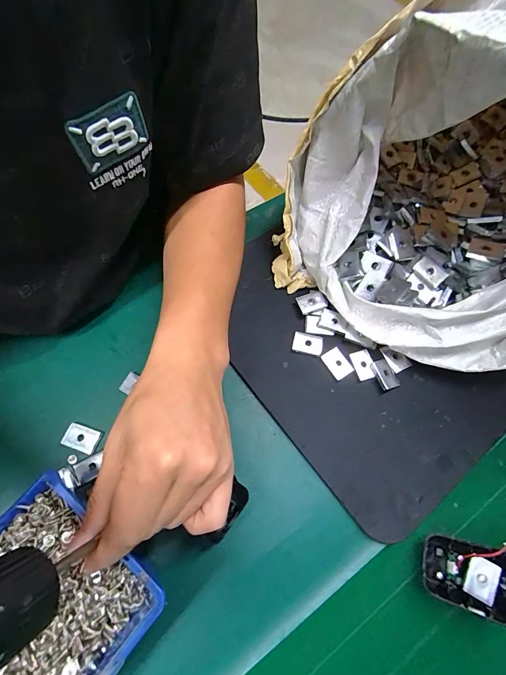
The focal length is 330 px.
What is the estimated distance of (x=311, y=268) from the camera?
322mm

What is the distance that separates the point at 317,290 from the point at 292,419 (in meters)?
0.133

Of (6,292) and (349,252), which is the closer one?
(6,292)

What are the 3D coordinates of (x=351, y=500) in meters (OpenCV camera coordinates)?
(0.082, 0.134, 0.269)

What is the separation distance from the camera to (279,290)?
34.3 cm

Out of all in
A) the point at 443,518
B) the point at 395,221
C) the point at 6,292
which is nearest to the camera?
the point at 6,292

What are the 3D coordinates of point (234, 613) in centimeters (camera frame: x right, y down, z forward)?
(-1.5, 21.4, 25.2)

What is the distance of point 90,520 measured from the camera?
176 mm

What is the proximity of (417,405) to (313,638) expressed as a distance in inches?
11.30

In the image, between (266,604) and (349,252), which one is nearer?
(266,604)

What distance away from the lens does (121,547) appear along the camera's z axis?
0.163m

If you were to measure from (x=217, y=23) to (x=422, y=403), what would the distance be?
324mm

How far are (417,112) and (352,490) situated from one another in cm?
29.8

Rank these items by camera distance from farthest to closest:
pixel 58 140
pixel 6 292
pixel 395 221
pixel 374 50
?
1. pixel 395 221
2. pixel 6 292
3. pixel 374 50
4. pixel 58 140

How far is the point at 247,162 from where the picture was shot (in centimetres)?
29.0

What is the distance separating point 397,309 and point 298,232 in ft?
0.417

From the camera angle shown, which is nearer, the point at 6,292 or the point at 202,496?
the point at 202,496

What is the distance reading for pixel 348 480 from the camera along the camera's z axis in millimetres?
275

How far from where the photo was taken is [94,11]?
15.0 centimetres

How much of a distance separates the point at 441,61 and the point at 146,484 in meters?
0.287

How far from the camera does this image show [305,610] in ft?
0.799

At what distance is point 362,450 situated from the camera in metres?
0.285

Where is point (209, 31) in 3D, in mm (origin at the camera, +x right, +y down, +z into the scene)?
(-25, -178, 189)
